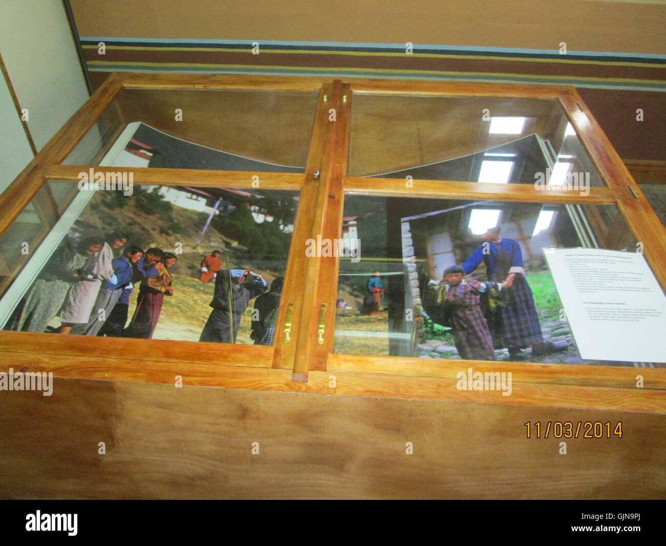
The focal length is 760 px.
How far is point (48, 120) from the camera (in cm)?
192.6
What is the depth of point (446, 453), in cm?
117.3
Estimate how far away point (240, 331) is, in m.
1.230
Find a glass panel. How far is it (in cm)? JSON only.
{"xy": [205, 129], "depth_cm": 168.7}
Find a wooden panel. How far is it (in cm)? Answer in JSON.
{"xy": [320, 232], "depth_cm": 131.1}
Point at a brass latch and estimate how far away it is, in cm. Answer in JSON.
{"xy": [321, 324], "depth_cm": 119.0}
